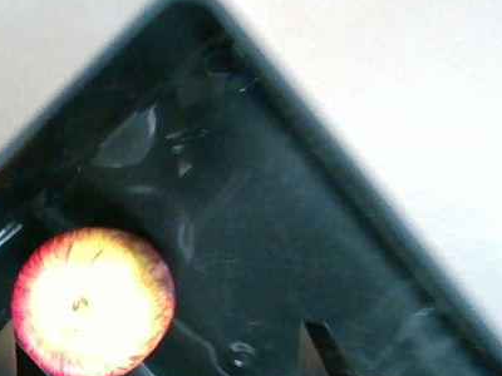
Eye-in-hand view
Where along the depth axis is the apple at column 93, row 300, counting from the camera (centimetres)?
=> 20.7
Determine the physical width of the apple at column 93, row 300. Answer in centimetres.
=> 7.2
